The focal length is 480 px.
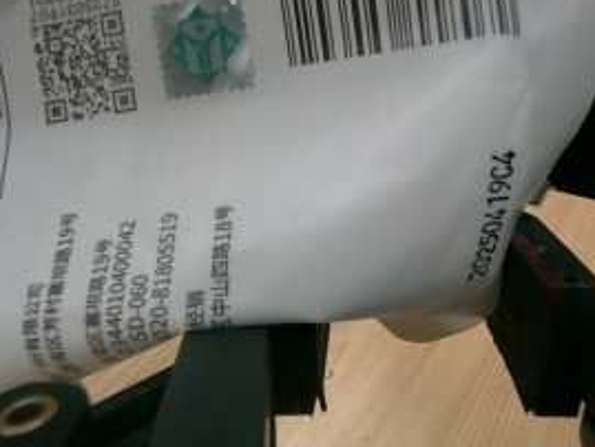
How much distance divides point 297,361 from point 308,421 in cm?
15.3

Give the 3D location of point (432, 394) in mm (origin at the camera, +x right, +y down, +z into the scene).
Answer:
(62, 78, 214)

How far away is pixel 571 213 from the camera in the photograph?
1.078 ft

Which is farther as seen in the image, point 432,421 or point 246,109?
point 432,421

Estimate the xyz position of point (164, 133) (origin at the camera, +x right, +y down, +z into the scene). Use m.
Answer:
(-0.016, -0.011, 0.062)

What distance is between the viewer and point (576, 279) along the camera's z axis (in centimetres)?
6.5

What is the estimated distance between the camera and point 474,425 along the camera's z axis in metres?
0.20

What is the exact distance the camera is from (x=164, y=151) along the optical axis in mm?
62

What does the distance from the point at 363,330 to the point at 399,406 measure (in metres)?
0.05

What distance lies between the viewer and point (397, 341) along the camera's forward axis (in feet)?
0.80

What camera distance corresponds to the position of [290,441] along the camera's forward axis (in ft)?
0.66

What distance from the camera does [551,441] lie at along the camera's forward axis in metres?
0.19

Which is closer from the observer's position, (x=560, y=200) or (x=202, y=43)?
(x=202, y=43)

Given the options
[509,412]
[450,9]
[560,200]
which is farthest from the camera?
[560,200]

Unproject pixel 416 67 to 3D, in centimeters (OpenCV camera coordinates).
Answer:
(1.5, -1.9, 5.8)

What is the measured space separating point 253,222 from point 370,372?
188 mm

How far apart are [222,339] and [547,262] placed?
5.0 centimetres

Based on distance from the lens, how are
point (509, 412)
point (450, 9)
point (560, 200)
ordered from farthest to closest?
point (560, 200), point (509, 412), point (450, 9)

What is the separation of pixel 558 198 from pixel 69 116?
36.5cm

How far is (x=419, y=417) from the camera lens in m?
0.20

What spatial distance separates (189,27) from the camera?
61mm

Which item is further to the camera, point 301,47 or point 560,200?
point 560,200

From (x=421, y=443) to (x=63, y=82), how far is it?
0.618 ft
